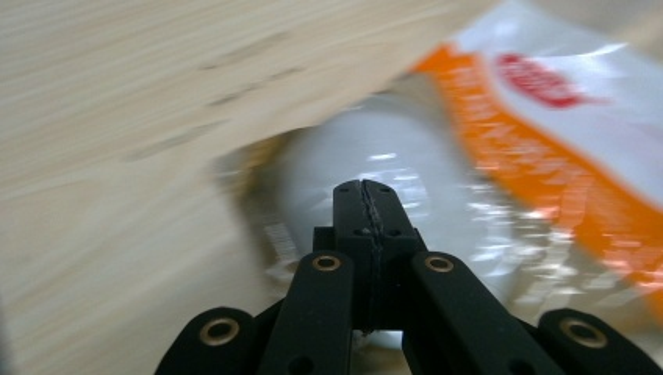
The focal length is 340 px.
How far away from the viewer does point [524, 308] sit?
roughly 131 mm
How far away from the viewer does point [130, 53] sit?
roughly 184 mm
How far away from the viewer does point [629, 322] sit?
roughly 129 mm
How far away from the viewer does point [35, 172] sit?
roughly 153 mm
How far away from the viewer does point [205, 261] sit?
roughly 141 mm
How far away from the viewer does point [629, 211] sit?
roughly 161 mm
